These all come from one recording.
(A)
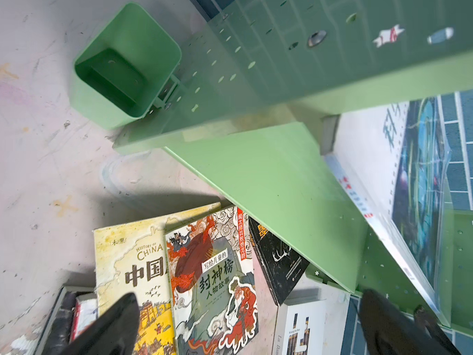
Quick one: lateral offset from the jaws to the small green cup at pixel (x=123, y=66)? Left 15.0cm.
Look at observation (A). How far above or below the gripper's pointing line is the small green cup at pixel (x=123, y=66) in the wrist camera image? Up 6.4cm.
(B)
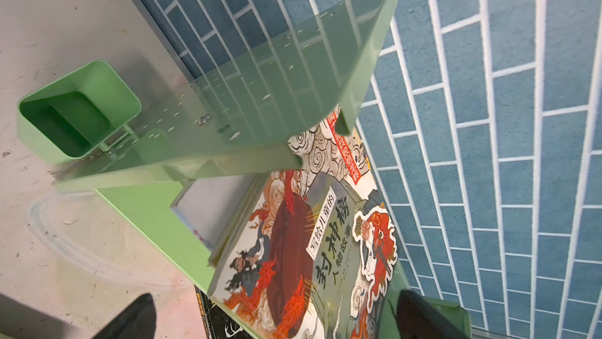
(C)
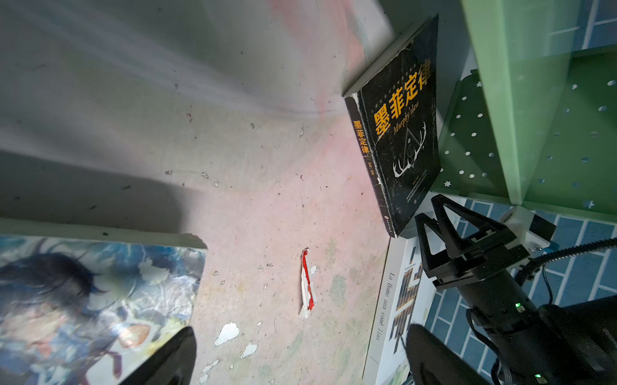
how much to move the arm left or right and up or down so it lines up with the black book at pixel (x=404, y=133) Right 13.3cm, then up 4.7cm.
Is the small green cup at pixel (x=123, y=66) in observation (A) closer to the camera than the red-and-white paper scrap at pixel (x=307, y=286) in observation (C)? No.
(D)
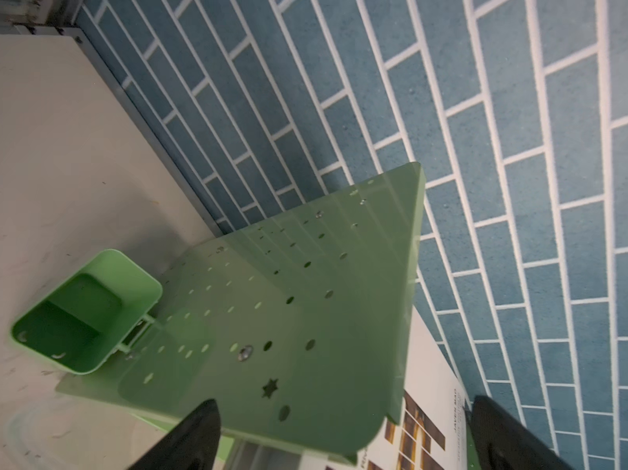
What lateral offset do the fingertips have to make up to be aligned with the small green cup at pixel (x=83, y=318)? Left 27.4cm.
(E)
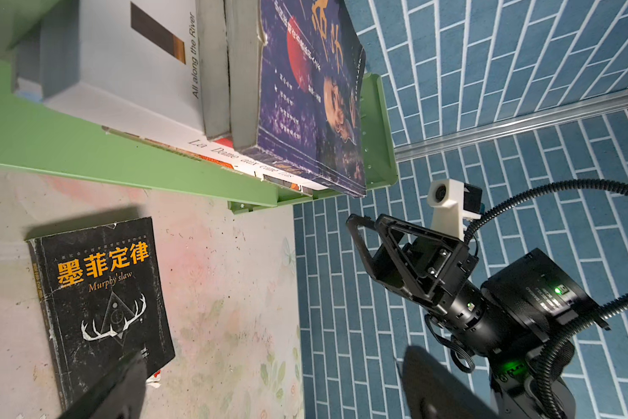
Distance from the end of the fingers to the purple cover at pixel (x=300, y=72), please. 14.1cm.
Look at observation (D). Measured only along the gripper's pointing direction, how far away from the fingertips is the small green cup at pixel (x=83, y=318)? 16.5cm.
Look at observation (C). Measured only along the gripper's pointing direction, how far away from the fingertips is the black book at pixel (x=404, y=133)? 21.8cm.
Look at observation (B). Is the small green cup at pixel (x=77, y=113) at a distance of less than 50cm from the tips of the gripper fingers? Yes.
